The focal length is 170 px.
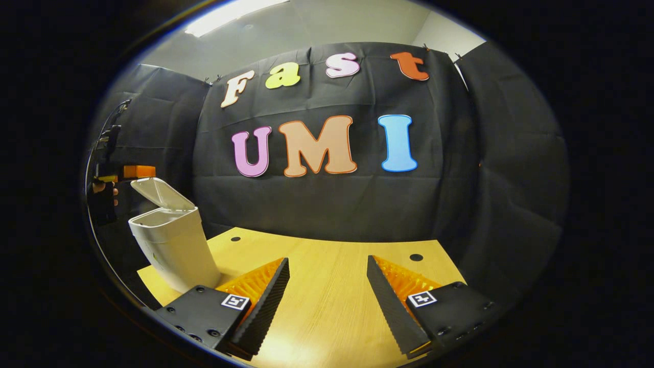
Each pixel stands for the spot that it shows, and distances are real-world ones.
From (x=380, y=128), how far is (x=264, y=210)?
29.83 inches

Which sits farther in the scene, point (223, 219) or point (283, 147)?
point (223, 219)

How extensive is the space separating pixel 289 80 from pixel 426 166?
2.981 ft

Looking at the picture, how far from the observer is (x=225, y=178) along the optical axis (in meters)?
0.933

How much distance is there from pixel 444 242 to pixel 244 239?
100.5 centimetres

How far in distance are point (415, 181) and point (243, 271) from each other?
0.796m

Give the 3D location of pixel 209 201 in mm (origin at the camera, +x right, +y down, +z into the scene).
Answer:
(-806, 7, 1003)

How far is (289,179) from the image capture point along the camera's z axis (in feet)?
2.695

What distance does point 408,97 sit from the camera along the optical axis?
0.602 metres

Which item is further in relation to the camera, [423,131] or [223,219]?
[223,219]

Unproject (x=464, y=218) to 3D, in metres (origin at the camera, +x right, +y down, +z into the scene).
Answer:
(0.727, 0.107, 0.636)

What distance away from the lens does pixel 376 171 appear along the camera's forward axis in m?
0.711

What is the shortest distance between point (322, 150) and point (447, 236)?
2.647 feet

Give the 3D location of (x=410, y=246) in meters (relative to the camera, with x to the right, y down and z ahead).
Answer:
(0.354, 0.212, 0.591)

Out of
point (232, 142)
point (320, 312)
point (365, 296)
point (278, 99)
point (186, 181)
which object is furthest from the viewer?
point (186, 181)

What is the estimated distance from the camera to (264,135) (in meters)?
0.817

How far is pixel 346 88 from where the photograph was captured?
2.197ft

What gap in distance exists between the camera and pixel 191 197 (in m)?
1.061

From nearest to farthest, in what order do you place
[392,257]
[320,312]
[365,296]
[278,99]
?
1. [320,312]
2. [365,296]
3. [392,257]
4. [278,99]

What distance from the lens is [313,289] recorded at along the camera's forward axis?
396mm

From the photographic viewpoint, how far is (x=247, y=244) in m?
0.677

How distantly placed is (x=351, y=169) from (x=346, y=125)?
239 millimetres
